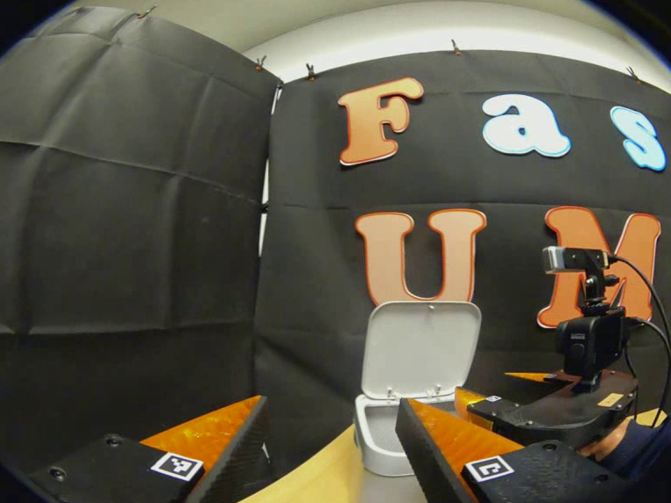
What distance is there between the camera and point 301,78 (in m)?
0.991

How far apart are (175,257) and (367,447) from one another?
23.30 inches

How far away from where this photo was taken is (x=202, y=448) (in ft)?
0.243

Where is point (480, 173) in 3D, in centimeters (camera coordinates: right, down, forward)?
(37.4, -23.2, 63.3)

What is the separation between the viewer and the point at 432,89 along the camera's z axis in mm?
717

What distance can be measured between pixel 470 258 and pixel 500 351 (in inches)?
11.08

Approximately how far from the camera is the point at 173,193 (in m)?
0.586

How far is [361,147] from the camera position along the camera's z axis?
82.1 cm

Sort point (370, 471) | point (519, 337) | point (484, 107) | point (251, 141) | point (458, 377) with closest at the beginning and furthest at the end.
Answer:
point (370, 471), point (458, 377), point (519, 337), point (484, 107), point (251, 141)

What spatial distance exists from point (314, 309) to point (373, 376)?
1.276 ft

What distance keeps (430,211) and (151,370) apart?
2.679ft

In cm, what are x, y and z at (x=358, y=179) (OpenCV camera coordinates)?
(6.9, -24.5, 81.8)

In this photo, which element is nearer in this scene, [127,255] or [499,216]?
[127,255]

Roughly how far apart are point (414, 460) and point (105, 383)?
2.065 feet

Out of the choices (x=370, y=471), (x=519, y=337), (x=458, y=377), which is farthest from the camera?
(x=519, y=337)

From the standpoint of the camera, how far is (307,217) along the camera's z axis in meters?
0.863

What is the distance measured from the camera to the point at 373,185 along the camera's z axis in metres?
0.790

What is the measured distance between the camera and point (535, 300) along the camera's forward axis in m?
0.540

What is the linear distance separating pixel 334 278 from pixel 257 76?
3.051 feet

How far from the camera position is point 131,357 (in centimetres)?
45.1

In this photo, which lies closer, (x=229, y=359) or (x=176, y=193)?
(x=176, y=193)

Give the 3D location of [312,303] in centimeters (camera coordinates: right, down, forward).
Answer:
(-6.8, 17.6, 81.6)

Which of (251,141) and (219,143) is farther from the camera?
(251,141)
